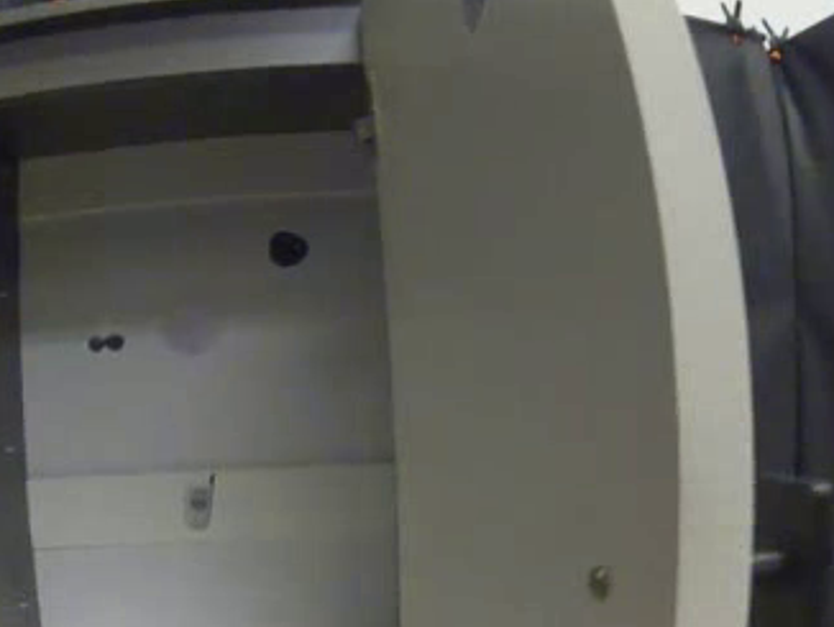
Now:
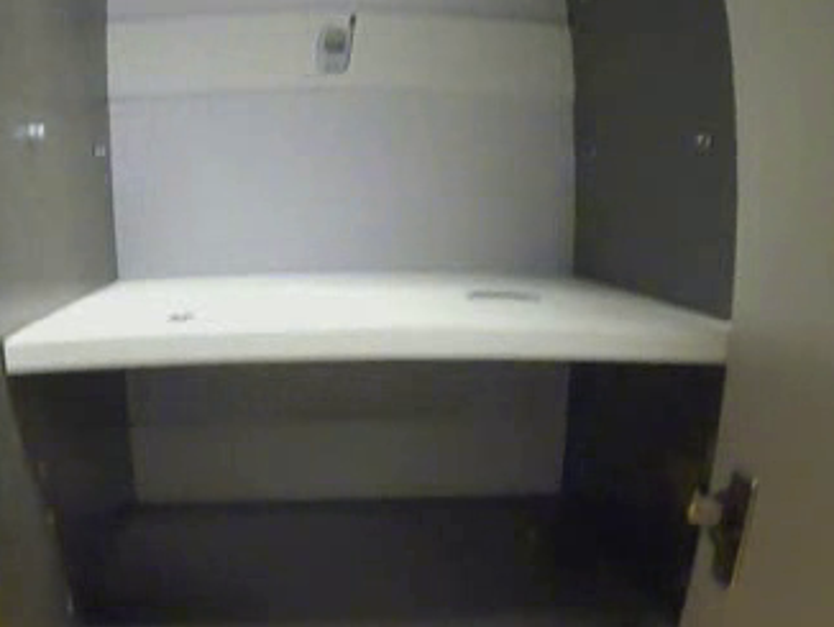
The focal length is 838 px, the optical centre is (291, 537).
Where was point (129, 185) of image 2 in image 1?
[53, 622]
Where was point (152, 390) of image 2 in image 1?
out of view
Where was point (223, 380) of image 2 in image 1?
out of view
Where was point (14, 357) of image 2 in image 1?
out of view
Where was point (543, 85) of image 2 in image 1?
[370, 512]
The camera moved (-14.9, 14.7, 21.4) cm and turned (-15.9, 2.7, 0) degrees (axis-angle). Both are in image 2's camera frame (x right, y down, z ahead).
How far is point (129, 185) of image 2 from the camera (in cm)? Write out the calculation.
Match in image 1: (53, 622)
Lens distortion: too large to triangulate
Depth by eye ≈ 54.9 cm
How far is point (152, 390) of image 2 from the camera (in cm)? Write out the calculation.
Match in image 1: out of view, so can't triangulate
Depth by eye ≈ 61.7 cm
